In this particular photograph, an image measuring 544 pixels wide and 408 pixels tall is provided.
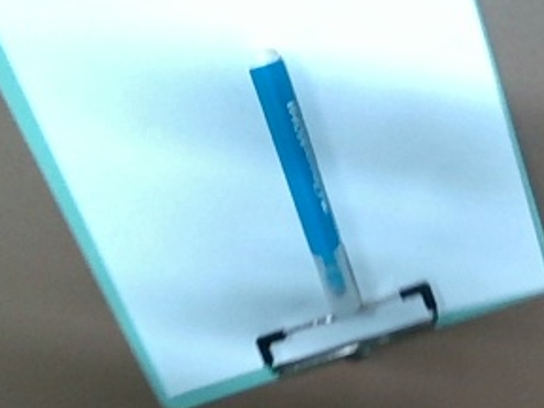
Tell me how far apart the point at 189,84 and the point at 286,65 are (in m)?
0.05

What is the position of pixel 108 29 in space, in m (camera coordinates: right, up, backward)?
(-0.073, 0.079, -0.355)

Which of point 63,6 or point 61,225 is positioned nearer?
point 63,6

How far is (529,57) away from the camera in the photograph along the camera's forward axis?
33.5 cm

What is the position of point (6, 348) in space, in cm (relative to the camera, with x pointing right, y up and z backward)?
(-14.1, -7.8, -40.6)

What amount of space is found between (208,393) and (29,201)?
0.14 m

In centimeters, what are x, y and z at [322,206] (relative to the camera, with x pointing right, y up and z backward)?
(2.5, -0.2, -35.5)

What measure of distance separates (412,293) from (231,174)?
4.27 inches

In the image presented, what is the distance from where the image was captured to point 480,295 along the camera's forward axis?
364 millimetres

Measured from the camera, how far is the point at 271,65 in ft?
1.11

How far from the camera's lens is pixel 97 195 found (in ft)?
1.23

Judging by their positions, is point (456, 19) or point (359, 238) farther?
point (359, 238)

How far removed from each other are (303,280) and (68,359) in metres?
0.14

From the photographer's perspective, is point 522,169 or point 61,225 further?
point 61,225

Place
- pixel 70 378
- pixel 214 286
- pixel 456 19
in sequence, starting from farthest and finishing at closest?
1. pixel 70 378
2. pixel 214 286
3. pixel 456 19

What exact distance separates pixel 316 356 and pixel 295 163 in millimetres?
104

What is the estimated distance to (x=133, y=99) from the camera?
362mm

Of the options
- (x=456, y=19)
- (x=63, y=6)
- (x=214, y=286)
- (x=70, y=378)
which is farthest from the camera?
(x=70, y=378)

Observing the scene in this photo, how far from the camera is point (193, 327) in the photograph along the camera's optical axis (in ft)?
1.27

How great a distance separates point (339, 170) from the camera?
35.8 cm

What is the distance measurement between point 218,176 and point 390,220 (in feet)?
0.28

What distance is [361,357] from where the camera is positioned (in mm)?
384

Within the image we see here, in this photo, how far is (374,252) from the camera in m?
0.37
